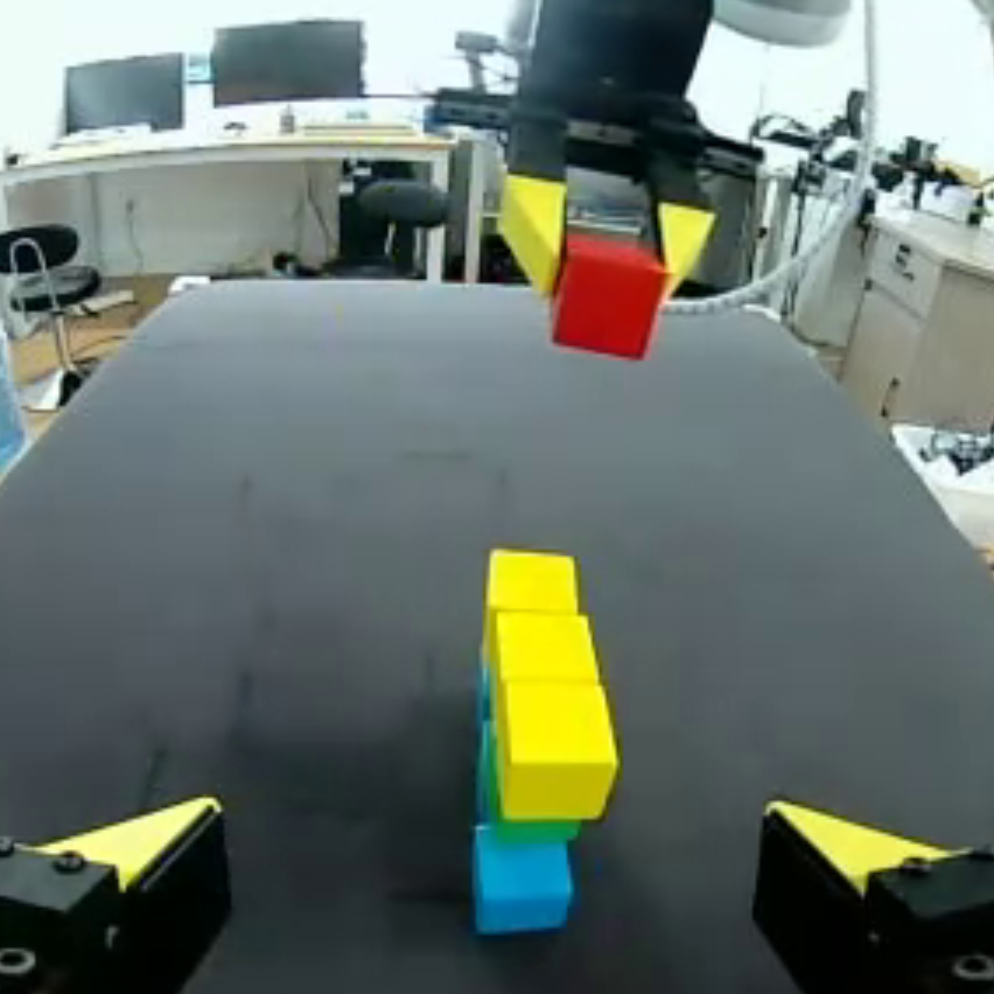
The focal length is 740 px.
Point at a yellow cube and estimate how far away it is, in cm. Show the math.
Location: (551, 722)
Edges: (498, 750), (614, 750)
Apparent span = 614 - 498 = 116 px
Physical span ~ 3.3 cm
Depth = focal length * physical span / apparent span = 740 * 3.3 / 116 = 21.1 cm
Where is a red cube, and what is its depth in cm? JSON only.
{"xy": [607, 302], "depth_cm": 21.3}
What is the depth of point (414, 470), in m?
0.47
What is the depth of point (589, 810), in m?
0.21
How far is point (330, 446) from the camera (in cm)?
49.2
